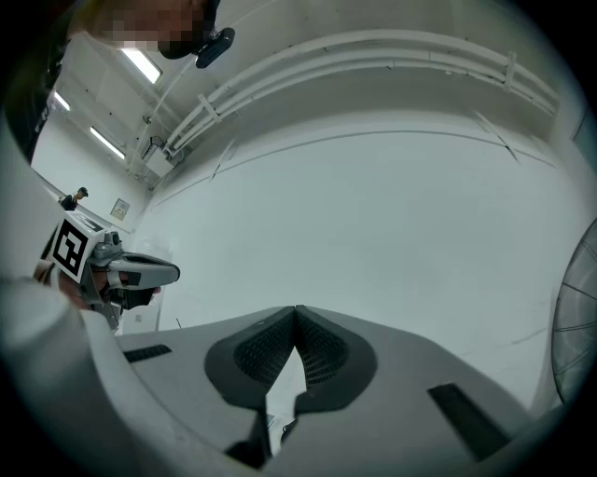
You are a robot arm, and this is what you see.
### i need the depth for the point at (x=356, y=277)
45.8 cm.

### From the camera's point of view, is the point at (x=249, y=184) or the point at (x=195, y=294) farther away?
The point at (x=249, y=184).

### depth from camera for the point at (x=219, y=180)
123.7 cm.

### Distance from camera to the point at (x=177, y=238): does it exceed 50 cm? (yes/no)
Yes.

